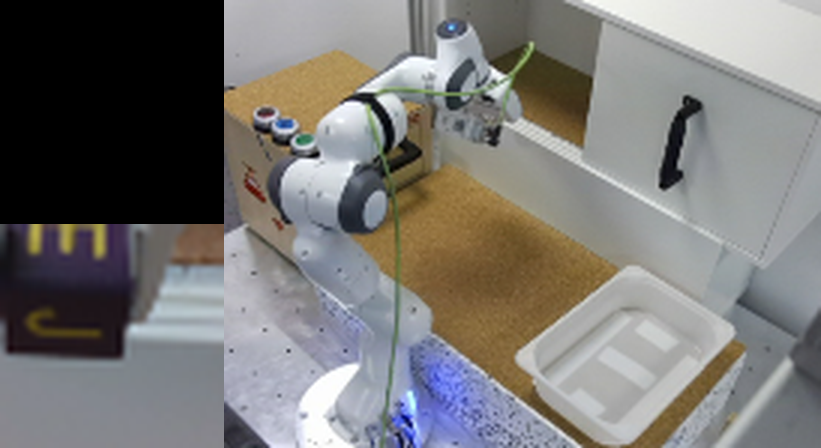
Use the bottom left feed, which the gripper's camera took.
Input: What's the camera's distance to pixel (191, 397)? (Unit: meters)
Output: Approx. 0.218 meters.
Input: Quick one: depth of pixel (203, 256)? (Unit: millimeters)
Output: Approx. 295 millimeters.
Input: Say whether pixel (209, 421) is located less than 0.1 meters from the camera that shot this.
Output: No.
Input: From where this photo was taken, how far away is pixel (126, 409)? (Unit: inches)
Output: Approx. 8.4 inches.
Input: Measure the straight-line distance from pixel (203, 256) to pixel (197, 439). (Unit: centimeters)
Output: Approx. 11.6 centimeters.
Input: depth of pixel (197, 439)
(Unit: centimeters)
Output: Approx. 20.4 centimeters.
